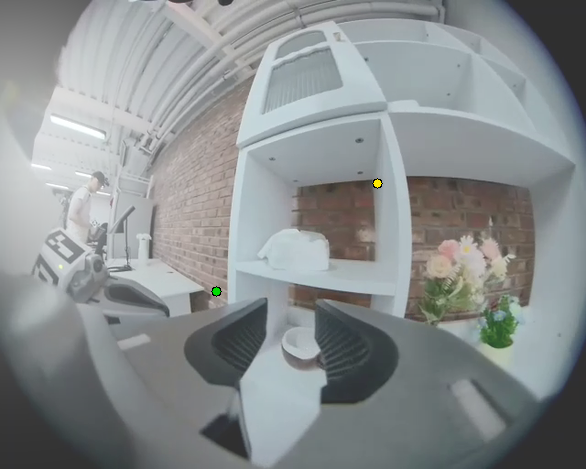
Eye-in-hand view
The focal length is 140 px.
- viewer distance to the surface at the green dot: 0.73m.
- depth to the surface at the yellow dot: 0.27m.
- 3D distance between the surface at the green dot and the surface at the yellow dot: 0.91m.
